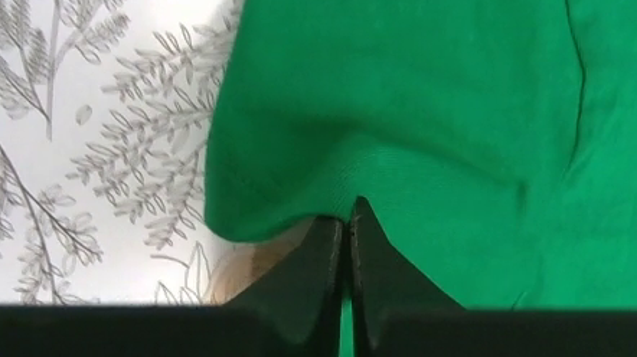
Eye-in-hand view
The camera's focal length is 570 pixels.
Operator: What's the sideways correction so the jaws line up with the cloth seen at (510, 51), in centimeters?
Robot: right 5.6 cm
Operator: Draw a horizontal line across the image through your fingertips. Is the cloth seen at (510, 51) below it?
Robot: no
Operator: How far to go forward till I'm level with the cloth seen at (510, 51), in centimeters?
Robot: 6.8 cm
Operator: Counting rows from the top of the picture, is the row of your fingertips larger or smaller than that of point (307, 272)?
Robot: smaller
